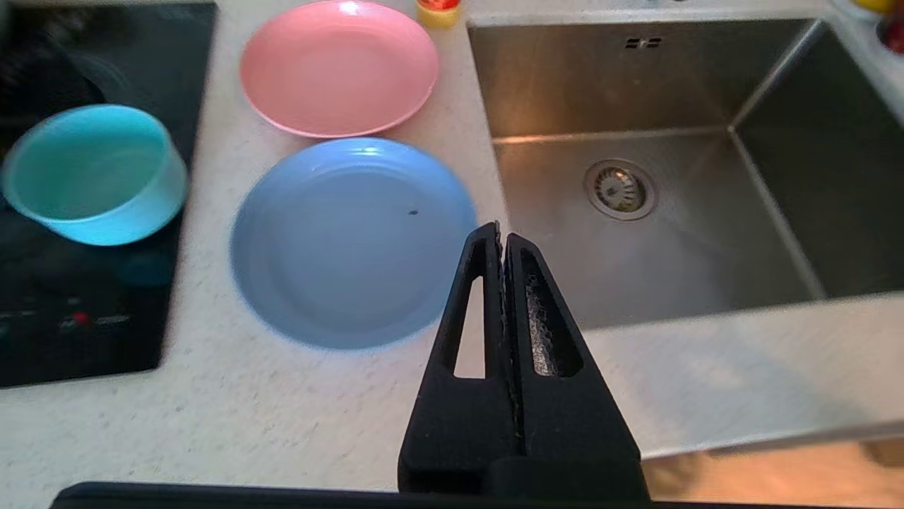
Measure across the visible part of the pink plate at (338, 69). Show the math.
Physical span ≈ 19.6 cm
Endpoints: (239, 69), (438, 69)
Apparent span = 438 - 239 = 199 px
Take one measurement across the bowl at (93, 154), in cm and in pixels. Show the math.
Physical span ≈ 11.5 cm
Endpoints: (93, 105), (93, 245)
Apparent span = 245 - 105 = 140 px
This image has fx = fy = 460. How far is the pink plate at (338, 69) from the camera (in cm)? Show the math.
Distance = focal length · physical span / apparent span = 460 · 19.6 / 199 = 45.3 cm
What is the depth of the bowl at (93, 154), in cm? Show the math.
Distance = focal length · physical span / apparent span = 460 · 11.5 / 140 = 37.8 cm
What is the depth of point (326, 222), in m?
0.406
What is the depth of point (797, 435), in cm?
35.7
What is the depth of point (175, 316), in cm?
36.7
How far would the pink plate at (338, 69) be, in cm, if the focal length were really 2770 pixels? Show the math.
Distance = focal length · physical span / apparent span = 2770 · 19.6 / 199 = 272.8 cm
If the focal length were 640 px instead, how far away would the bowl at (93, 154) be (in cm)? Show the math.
Distance = focal length · physical span / apparent span = 640 · 11.5 / 140 = 52.6 cm
